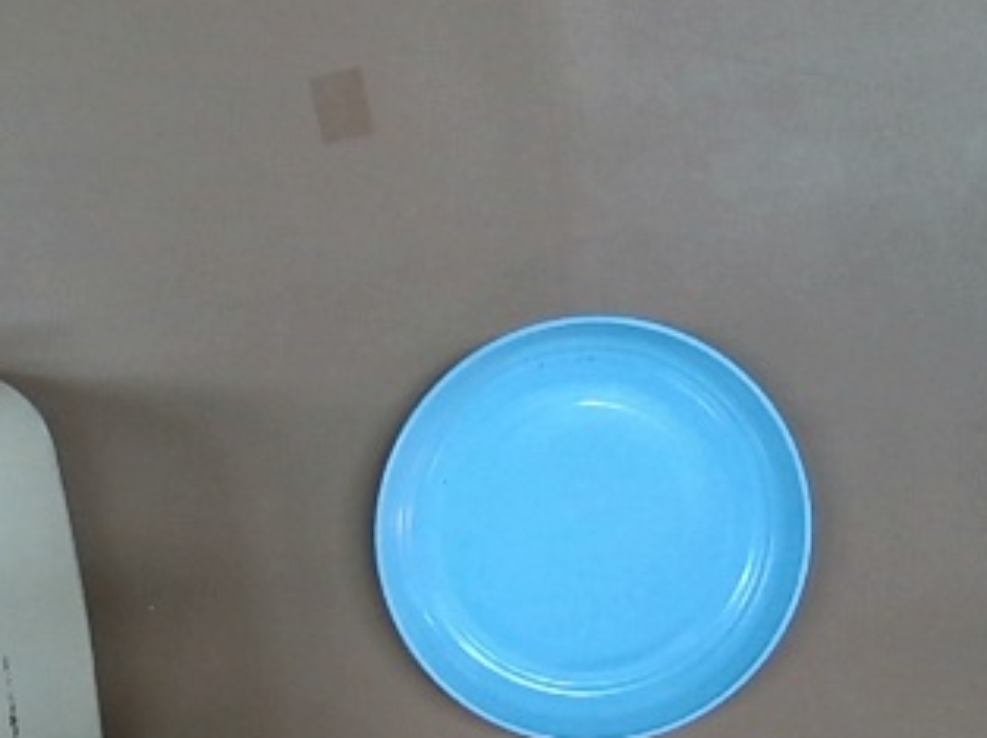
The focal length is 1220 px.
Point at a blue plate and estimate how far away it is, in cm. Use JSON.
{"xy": [592, 544], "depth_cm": 57.4}
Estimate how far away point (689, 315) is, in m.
0.57
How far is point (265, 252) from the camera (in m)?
0.56
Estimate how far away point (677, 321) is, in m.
0.57
